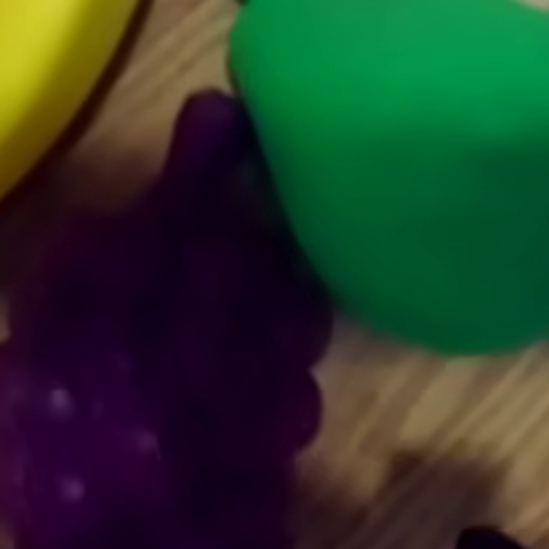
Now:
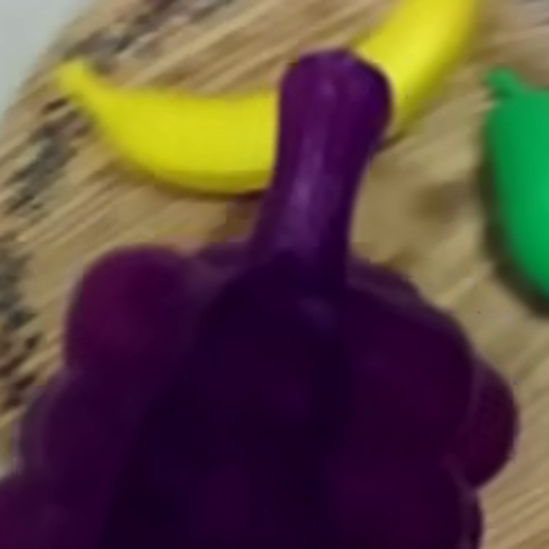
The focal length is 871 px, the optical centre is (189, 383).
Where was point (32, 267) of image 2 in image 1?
out of view
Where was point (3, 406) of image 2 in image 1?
out of view
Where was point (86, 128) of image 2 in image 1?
out of view
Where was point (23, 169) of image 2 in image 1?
out of view
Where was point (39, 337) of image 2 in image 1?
out of view
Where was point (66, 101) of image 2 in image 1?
out of view
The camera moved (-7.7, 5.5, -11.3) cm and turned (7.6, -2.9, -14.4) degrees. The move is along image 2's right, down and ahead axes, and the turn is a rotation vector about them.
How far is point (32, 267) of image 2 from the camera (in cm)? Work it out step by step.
Match in image 1: out of view, so can't triangulate
Depth ~ 34.1 cm
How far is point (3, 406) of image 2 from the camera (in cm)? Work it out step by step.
Match in image 1: out of view, so can't triangulate
Depth ~ 35.0 cm
